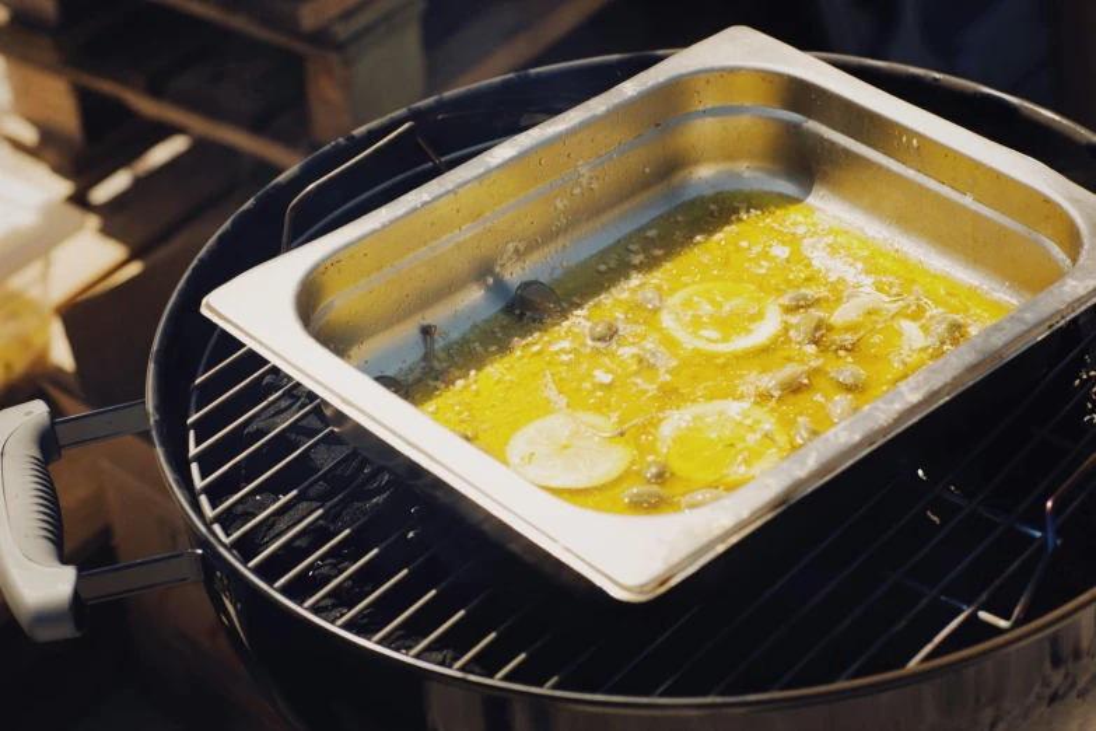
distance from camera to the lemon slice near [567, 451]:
890 mm
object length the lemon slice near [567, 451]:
58 mm
